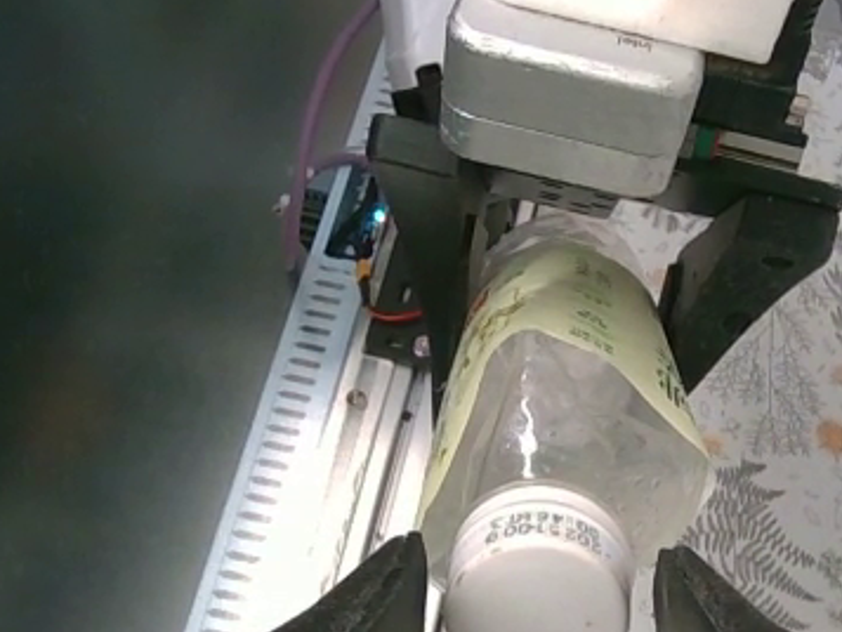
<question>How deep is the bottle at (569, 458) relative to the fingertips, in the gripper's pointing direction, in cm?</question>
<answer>2.4 cm.</answer>
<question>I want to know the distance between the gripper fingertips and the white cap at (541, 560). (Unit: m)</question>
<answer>0.008 m.</answer>
